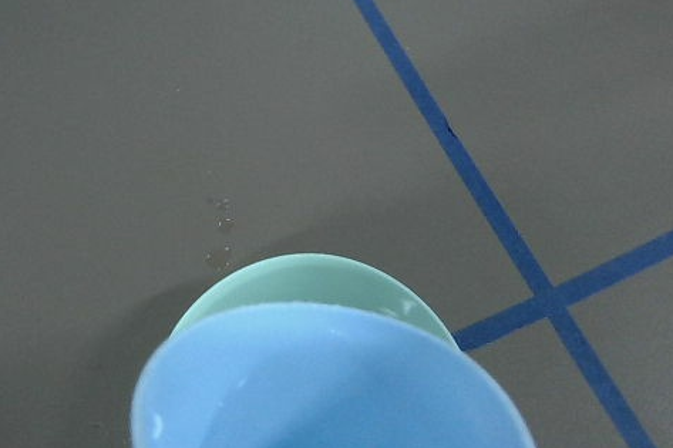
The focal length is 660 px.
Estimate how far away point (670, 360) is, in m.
0.282
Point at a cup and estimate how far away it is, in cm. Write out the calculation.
Pixel: (299, 400)
Endpoints: (133, 401), (510, 401)
Apparent span = 510 - 133 = 377 px
True span ≈ 9.5 cm
Depth = focal length · true span / apparent span = 660 · 9.5 / 377 = 16.6 cm
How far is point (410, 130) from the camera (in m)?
0.336
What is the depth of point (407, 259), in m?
0.306
